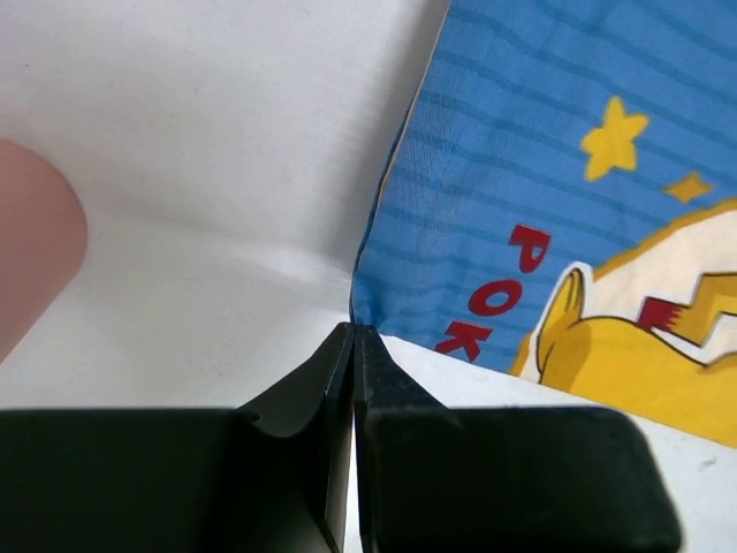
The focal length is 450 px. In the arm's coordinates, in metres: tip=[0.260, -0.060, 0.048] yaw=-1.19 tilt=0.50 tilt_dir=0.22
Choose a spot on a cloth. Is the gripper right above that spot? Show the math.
Cloth: pixel (551, 244)
Where the gripper would land: (351, 310)
Offset right in the picture ≈ 0.076 m
Offset up in the picture ≈ 0.020 m
Picture right, in the arm's axes = (cos(yaw), sin(yaw)) = (cos(-1.19), sin(-1.19)) = (0.372, -0.928)
Picture up, in the arm's axes = (-sin(yaw), cos(yaw)) = (0.928, 0.372)
Move = offset right × picture right + offset up × picture up = 0.076 × (0.372, -0.928) + 0.020 × (0.928, 0.372) = (0.047, -0.063) m
New position = tip + move = (0.260, -0.060) + (0.047, -0.063) = (0.307, -0.123) m
Length of the move = √(0.047² + (-0.063)²) = 0.079 m
Lined up (within 0.02 m)? 0.079 ≥ 0.02, so no
